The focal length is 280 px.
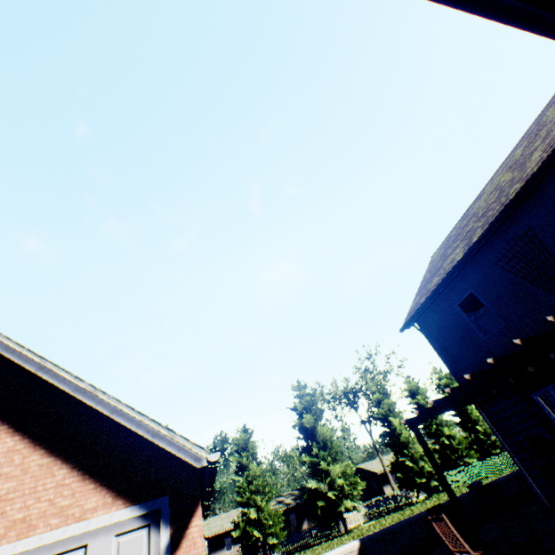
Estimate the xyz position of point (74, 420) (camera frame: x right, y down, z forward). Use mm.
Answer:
(-4548, 3189, 6395)

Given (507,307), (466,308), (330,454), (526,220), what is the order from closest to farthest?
(526,220), (507,307), (466,308), (330,454)

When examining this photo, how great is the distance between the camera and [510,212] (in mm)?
8742

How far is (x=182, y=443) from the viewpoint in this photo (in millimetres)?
5959

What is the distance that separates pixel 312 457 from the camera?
2868cm

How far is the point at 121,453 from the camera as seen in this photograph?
615cm

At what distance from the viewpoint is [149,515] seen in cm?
559

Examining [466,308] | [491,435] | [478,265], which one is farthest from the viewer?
[491,435]

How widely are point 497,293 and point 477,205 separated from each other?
582 cm

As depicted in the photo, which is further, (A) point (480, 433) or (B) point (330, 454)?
(A) point (480, 433)

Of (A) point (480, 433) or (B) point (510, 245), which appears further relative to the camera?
(A) point (480, 433)

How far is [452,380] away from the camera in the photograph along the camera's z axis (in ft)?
129

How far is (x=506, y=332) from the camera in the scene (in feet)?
30.4

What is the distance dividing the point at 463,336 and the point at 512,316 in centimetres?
197

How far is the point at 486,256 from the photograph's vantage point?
9.66 metres

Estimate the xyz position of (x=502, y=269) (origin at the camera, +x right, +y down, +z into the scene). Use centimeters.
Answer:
(730, -28, 922)

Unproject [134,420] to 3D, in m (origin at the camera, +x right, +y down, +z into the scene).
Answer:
(-3.08, 3.07, 6.16)

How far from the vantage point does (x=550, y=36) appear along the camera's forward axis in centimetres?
515

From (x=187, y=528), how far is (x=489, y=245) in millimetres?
11386

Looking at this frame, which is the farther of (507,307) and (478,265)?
(478,265)

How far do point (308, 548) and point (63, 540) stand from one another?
2835 cm

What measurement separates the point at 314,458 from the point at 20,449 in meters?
27.5

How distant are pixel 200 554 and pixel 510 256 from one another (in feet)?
36.6
